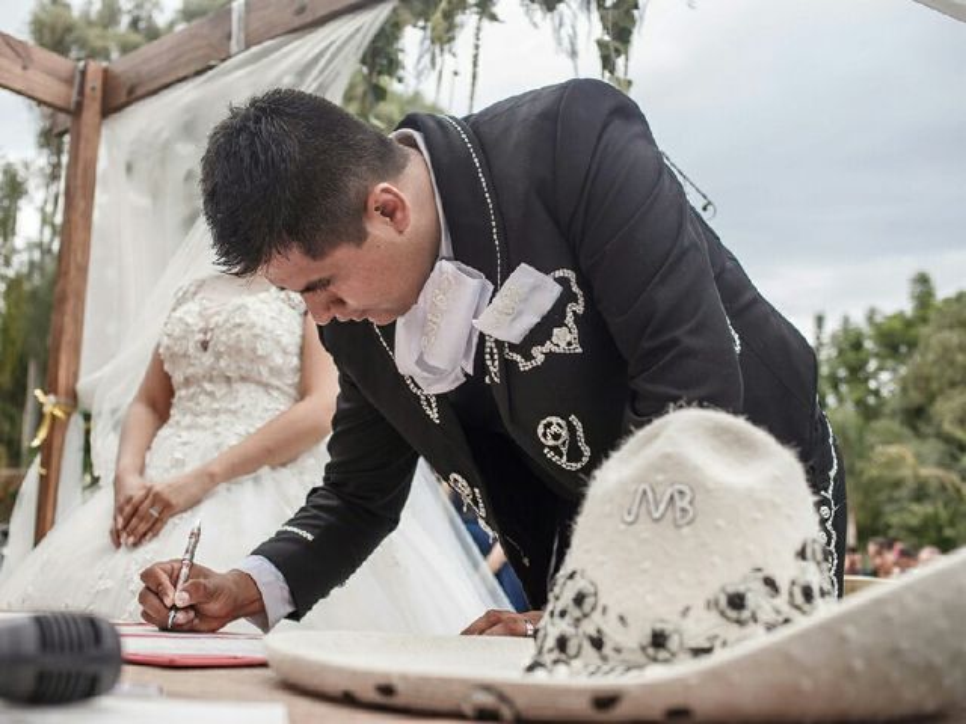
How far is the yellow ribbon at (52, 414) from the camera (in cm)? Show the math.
Edge pixels: (40, 388), (36, 449)
Physical size ≈ 20.6 cm
Size in the image = √((40 - 36)² + (449 - 388)²) = 61 px
Focal length ≈ 1150 px
Distance = focal length × physical size / size in the image = 1150 × 20.6 / 61 = 388.4 cm
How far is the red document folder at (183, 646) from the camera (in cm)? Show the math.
Edge pixels: (121, 643), (267, 655)
Physical size ≈ 13.3 cm
Size in the image = √((267 - 121)² + (655 - 643)²) = 146 px
Distance = focal length × physical size / size in the image = 1150 × 13.3 / 146 = 104.8 cm
